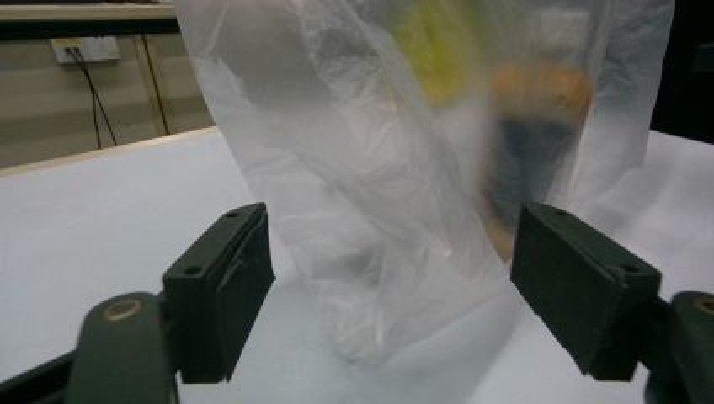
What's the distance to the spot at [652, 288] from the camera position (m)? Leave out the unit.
0.067
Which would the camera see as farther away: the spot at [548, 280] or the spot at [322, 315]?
spot at [322, 315]
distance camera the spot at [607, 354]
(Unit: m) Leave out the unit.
0.072
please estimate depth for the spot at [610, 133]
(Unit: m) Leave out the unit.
0.286
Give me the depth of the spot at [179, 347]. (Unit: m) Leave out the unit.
0.068
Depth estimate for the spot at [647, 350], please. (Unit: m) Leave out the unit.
0.068
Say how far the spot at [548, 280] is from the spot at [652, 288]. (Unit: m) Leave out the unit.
0.023
